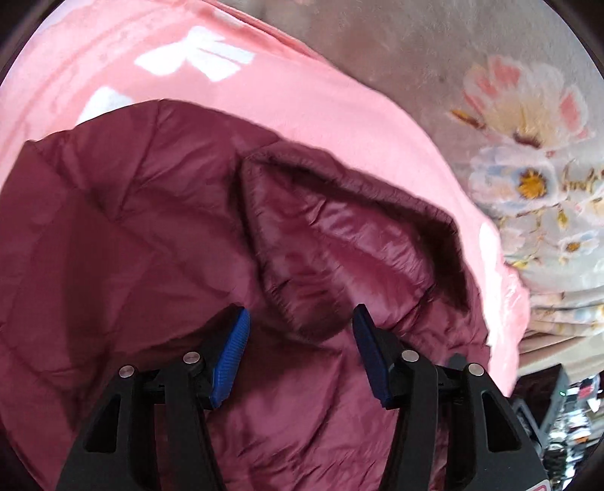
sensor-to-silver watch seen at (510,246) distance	no silver watch visible
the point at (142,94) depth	5 inches
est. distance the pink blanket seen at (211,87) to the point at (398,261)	9 inches
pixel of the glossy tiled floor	no glossy tiled floor in this image
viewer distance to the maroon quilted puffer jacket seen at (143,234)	4 inches
